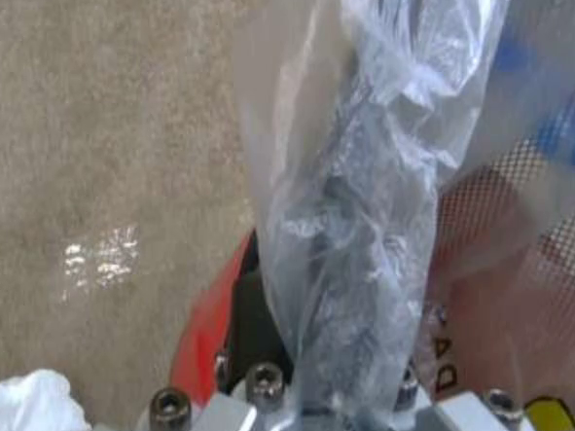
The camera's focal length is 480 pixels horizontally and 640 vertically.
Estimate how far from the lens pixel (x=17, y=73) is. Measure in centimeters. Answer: 47.3 cm
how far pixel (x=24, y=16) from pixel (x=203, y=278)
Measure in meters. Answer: 0.281 m
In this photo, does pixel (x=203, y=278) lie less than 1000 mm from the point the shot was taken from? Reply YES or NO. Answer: YES
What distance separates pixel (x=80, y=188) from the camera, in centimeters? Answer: 46.0 cm
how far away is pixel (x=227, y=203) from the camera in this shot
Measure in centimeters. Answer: 51.7 cm
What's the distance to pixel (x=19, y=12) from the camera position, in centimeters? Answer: 49.4 cm
